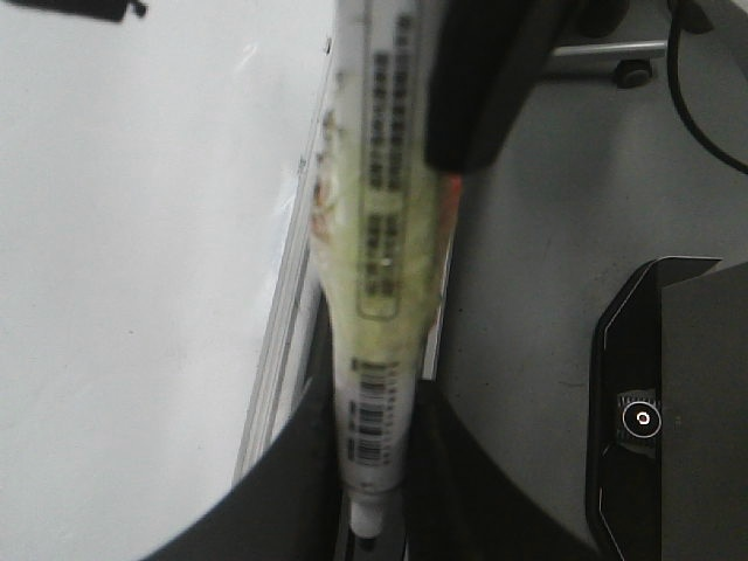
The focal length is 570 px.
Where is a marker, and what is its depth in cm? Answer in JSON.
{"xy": [386, 209], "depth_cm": 7.3}
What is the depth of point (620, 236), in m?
1.052
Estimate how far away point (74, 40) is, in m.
0.244
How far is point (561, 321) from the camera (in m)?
1.029
